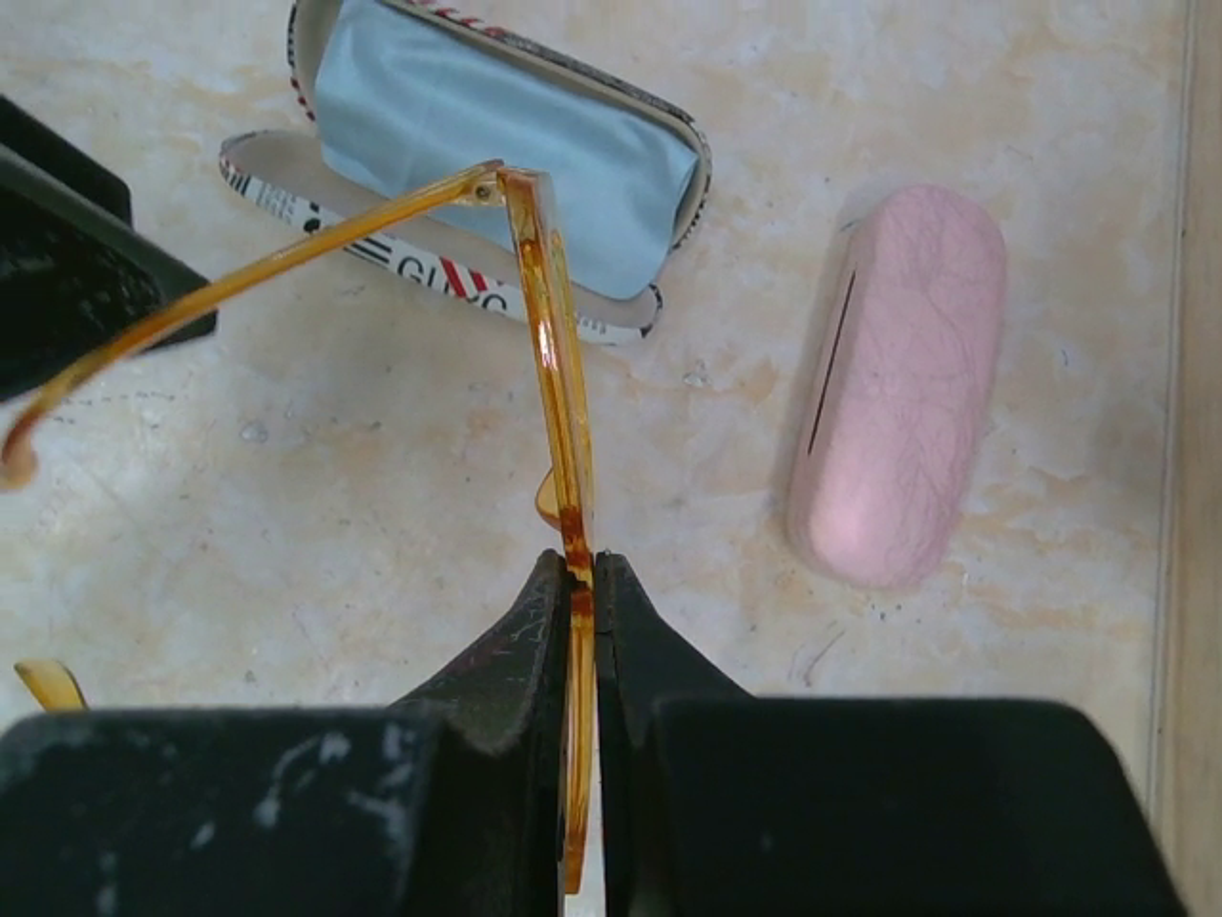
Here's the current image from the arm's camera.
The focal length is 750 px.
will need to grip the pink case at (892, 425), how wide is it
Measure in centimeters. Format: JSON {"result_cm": 6.5}
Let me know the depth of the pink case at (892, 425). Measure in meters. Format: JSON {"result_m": 0.270}
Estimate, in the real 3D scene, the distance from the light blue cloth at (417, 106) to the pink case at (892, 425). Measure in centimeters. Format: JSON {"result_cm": 20.5}
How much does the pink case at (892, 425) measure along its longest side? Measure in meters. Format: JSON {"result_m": 0.155}
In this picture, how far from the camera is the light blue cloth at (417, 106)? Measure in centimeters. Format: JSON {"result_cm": 26.5}
